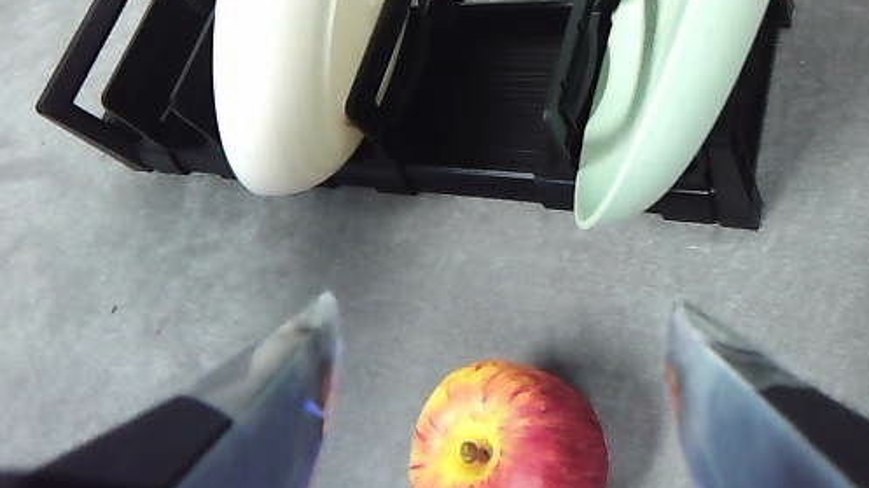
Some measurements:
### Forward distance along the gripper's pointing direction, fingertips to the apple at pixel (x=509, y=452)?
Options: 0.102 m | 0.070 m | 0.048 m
0.102 m

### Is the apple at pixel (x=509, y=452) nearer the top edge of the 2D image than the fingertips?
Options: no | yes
no

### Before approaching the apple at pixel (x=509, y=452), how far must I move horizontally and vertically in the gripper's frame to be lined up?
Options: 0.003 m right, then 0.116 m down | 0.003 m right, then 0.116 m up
0.003 m right, then 0.116 m down

